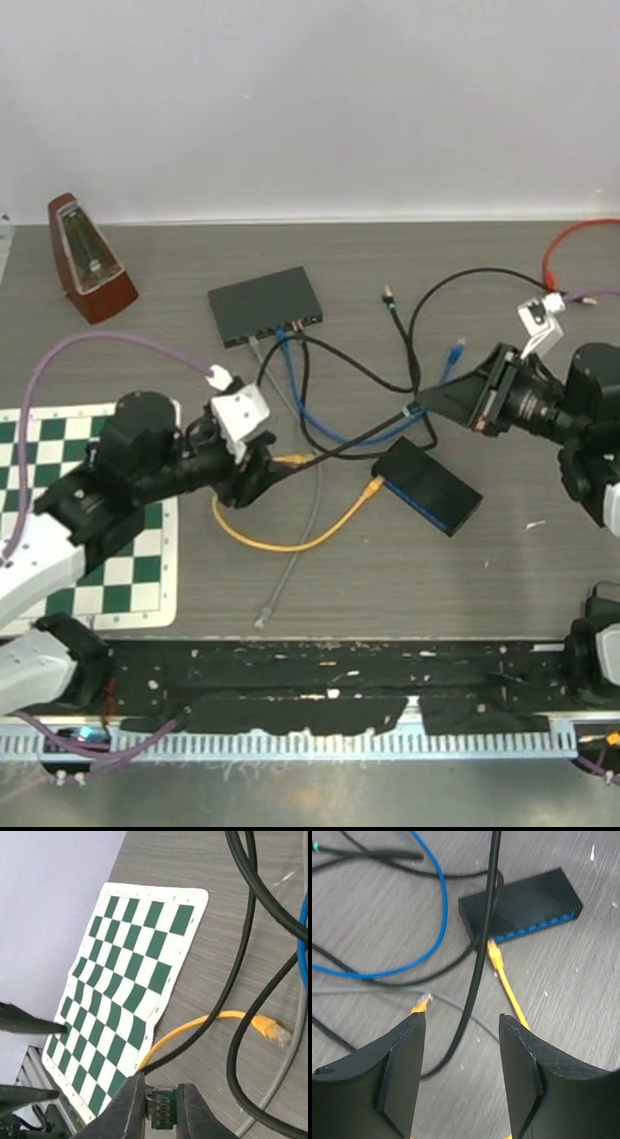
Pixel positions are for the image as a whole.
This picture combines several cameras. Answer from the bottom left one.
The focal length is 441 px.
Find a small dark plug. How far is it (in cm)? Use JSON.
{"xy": [161, 1107], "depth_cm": 13.7}
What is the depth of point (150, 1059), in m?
0.512
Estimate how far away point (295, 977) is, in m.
0.366
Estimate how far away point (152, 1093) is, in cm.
13.9
